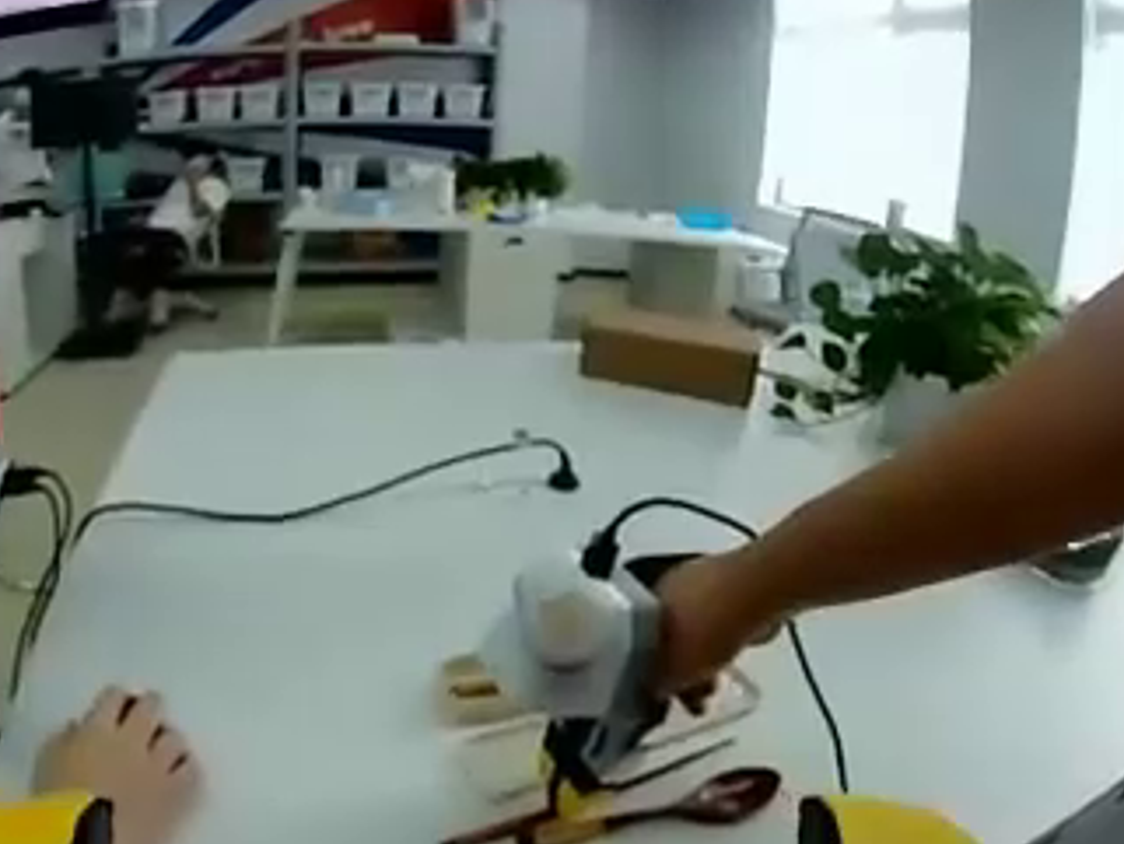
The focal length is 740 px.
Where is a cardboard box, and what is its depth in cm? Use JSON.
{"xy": [653, 351], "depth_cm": 118.8}
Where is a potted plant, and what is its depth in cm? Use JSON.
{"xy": [940, 316], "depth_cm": 96.3}
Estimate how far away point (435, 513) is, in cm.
78.7
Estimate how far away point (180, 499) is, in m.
0.779
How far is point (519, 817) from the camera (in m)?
0.428
